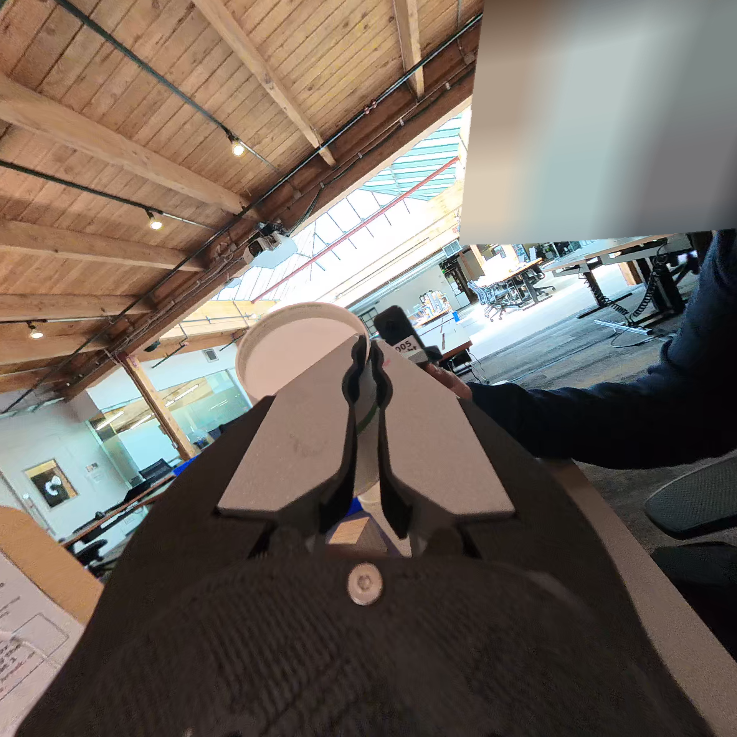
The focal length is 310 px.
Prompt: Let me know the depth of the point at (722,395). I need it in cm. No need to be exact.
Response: 32 cm

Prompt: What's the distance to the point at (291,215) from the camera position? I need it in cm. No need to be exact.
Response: 432 cm

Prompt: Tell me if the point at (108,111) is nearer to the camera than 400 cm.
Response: yes

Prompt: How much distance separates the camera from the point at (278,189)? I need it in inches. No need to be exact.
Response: 164 in

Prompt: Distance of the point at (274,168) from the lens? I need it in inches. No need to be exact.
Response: 151 in

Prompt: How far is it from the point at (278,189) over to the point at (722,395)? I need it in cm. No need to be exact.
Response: 483 cm

